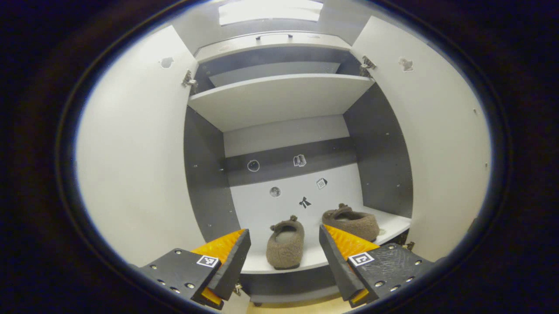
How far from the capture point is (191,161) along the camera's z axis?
26.2cm

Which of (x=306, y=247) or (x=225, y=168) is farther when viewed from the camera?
(x=225, y=168)

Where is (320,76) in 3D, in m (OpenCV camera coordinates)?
(0.100, -0.236, 0.281)

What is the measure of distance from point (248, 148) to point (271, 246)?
0.40 metres

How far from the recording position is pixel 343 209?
1.108 ft

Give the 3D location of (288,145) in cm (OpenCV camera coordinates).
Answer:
(3.2, -6.2, 53.3)

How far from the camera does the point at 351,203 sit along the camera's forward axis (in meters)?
0.51

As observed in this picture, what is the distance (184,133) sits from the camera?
249 millimetres

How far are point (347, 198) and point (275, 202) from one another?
0.978 feet

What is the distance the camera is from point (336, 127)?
54.5 centimetres

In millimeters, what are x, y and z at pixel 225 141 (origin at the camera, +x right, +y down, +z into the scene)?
(-223, -83, 526)

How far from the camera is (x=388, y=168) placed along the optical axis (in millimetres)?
340

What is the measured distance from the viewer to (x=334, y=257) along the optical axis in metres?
0.08

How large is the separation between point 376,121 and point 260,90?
1.178ft

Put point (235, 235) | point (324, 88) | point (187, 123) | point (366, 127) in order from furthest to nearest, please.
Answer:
1. point (366, 127)
2. point (324, 88)
3. point (187, 123)
4. point (235, 235)

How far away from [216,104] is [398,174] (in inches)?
21.93

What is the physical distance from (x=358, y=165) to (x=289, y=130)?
33.2 cm

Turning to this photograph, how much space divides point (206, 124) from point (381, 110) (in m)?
0.53

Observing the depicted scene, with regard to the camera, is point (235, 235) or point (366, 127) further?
point (366, 127)

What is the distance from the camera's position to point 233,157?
519 millimetres

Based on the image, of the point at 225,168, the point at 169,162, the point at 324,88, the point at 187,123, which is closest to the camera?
the point at 169,162

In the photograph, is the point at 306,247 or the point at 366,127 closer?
the point at 306,247

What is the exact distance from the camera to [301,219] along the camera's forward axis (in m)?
0.50
